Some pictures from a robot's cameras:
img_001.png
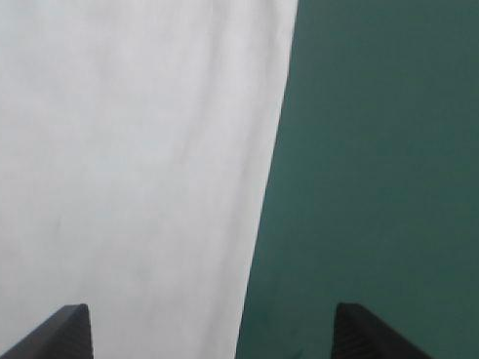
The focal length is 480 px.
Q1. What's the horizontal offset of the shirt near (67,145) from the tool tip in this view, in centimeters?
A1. 6.6 left

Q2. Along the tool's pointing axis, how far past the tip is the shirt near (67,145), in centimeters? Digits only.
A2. 12.3

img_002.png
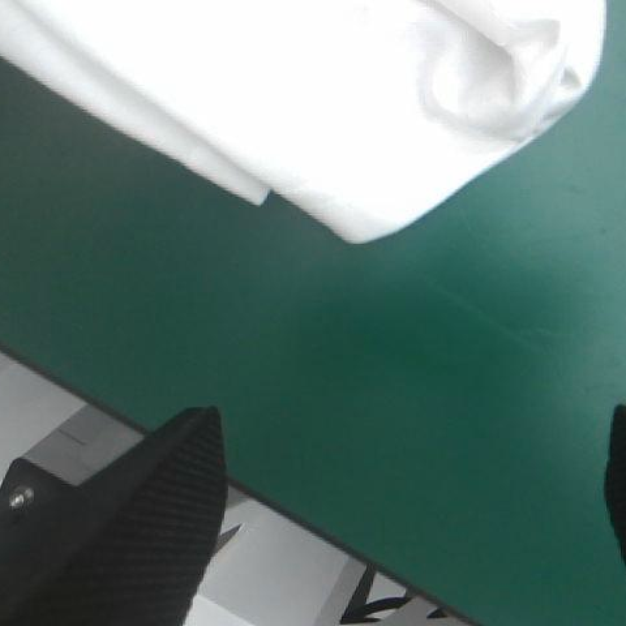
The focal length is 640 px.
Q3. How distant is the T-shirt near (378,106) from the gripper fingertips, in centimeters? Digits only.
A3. 9.5

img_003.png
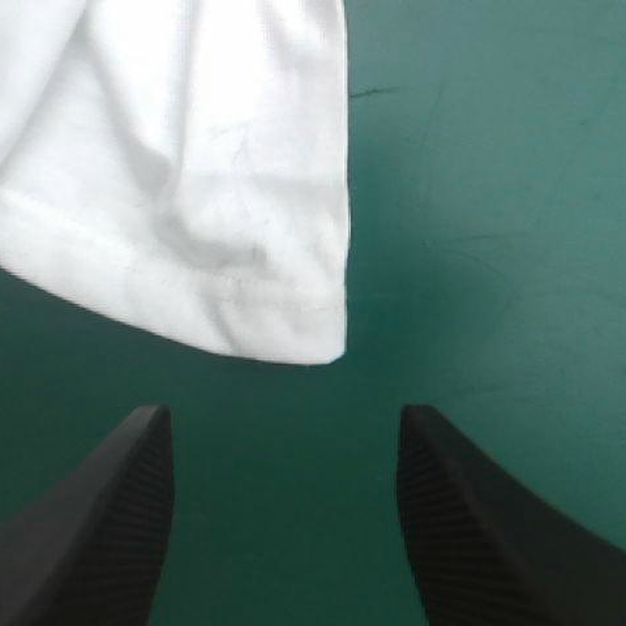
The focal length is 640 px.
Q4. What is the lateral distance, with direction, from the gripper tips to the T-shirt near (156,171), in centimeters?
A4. 3.3 left

